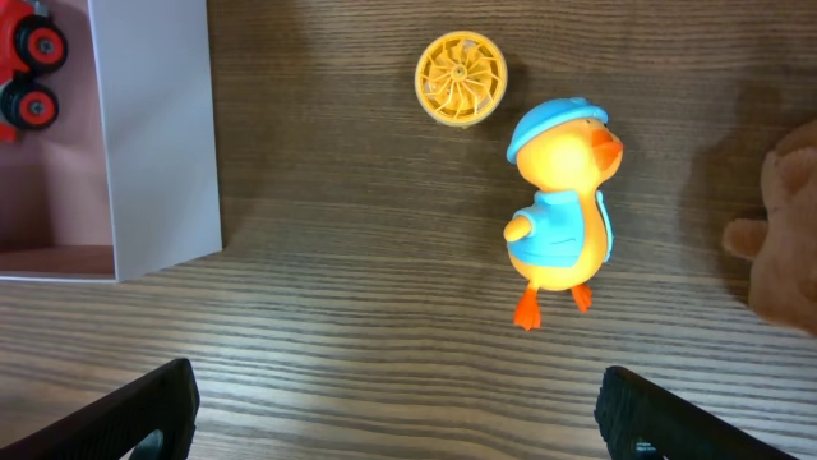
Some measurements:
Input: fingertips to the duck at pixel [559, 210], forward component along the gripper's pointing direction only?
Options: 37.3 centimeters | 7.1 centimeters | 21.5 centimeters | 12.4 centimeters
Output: 12.4 centimeters
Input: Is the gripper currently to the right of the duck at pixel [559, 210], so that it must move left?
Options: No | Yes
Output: No
